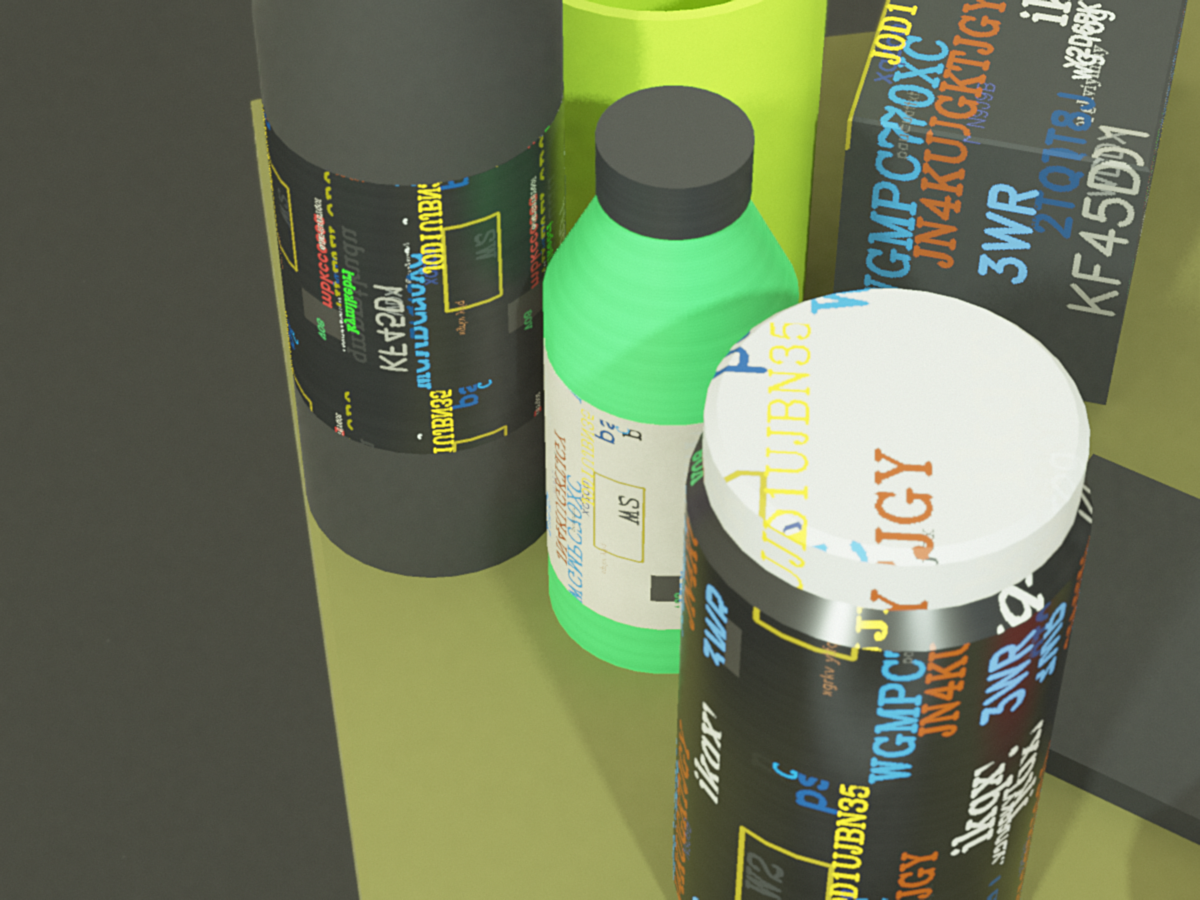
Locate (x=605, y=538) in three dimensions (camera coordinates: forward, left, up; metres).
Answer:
(0.574, -0.001, -0.018)

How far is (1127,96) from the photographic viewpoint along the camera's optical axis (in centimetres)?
61.9

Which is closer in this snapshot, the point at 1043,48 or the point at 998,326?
the point at 998,326

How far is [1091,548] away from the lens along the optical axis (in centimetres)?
61.4

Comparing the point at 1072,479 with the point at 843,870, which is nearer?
the point at 1072,479

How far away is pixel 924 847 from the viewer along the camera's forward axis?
497 millimetres

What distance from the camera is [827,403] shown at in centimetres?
46.6

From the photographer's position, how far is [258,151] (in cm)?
72.1

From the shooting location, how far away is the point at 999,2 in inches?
25.28

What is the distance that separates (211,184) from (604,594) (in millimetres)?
1536

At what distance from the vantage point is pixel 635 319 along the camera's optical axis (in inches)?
20.95

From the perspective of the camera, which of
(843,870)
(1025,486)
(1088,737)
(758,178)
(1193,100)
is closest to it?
(1025,486)

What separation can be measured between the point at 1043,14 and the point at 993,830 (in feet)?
0.71

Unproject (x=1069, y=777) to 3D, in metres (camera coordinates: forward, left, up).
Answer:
(0.579, -0.097, -0.068)

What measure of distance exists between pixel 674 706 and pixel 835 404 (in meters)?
0.14

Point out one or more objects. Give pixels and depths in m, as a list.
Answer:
- bottle (646, 357): 0.534 m

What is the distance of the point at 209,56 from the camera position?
7.159 feet

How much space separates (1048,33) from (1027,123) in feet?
0.11
